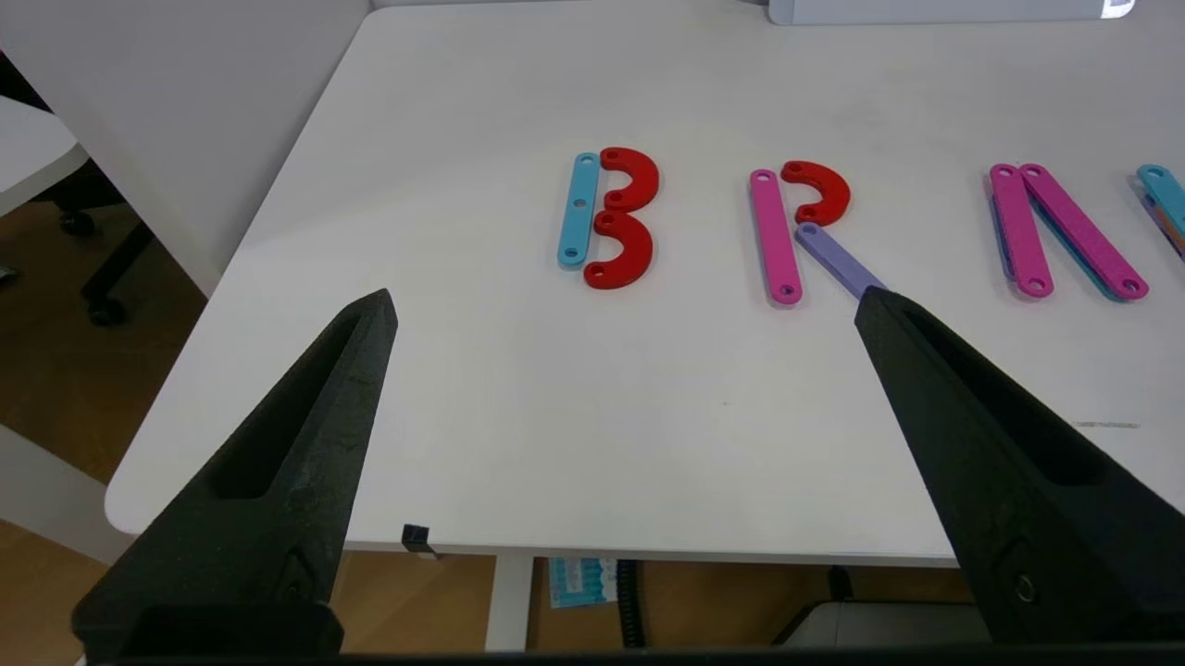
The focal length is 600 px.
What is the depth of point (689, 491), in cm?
31.6
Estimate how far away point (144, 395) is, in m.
1.235
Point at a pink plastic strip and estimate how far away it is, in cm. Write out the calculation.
Pixel: (1100, 255)
Edges: (1022, 166), (1137, 298)
Size in pixels = √((1137 − 1022)² + (298 − 166)²) = 175 px
Actual size ≈ 11.9 cm
Distance from the camera = focal length × actual size ÷ size in pixels = 600 × 11.9 ÷ 175 = 40.8 cm
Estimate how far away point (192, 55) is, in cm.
41.6
